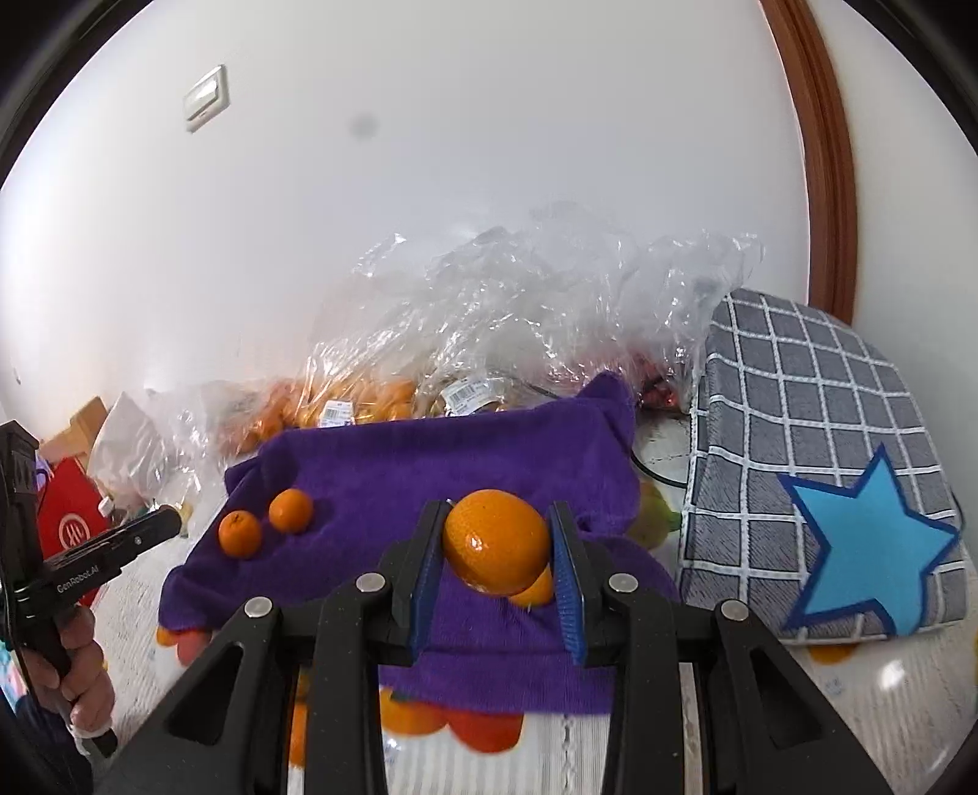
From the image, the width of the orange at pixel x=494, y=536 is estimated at 3.1 cm.
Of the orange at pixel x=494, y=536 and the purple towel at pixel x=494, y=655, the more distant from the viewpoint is the purple towel.
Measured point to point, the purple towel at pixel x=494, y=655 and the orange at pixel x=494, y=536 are 9.7 cm apart.
